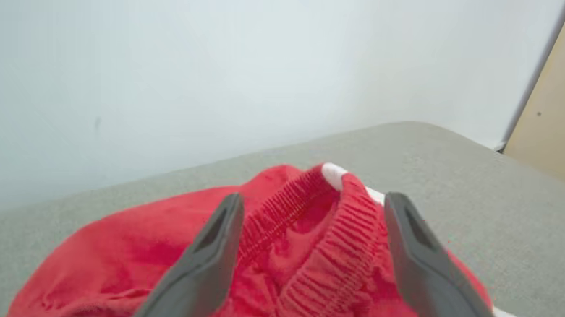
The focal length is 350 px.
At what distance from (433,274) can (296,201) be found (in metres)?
0.097

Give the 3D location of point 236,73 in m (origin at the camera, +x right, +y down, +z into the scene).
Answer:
(-0.063, -0.120, 0.520)

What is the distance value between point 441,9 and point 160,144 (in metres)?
0.619

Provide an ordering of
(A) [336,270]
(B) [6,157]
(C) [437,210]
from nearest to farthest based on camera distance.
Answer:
(A) [336,270], (C) [437,210], (B) [6,157]

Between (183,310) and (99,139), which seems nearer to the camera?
(183,310)

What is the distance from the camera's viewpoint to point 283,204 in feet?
0.552

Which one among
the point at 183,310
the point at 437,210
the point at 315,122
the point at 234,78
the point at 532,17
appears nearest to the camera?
the point at 183,310

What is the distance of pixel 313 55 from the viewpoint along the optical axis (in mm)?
585

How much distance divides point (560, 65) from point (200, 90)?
1.277 metres

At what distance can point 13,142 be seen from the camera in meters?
0.398

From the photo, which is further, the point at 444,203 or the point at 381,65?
the point at 381,65

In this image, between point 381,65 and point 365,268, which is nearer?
point 365,268

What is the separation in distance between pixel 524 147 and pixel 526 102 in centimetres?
17.0

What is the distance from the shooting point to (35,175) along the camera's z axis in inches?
16.56

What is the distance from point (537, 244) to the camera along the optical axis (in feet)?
1.039

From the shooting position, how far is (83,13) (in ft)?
1.286

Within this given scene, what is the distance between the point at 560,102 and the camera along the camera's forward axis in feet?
3.817

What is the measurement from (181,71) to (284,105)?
0.178m

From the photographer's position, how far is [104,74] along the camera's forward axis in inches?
16.72

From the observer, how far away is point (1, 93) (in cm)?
37.6

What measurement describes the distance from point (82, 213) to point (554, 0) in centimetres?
132.6

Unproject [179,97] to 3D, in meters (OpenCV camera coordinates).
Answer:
(-0.135, -0.080, 0.486)

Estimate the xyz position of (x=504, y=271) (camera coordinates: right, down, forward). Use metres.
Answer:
(0.186, 0.094, 0.271)
